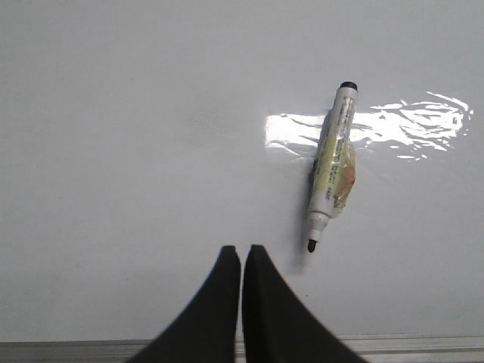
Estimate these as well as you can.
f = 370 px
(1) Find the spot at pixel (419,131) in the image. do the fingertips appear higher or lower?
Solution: Lower
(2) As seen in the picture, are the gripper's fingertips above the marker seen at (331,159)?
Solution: No
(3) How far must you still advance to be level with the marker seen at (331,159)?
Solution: 139 mm
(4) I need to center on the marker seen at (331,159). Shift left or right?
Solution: Right
